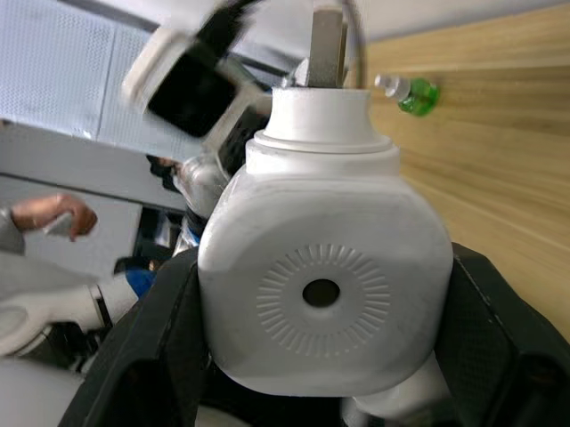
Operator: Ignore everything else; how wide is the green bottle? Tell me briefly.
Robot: 37 mm or so.
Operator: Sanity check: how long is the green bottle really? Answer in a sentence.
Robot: It's about 81 mm long.
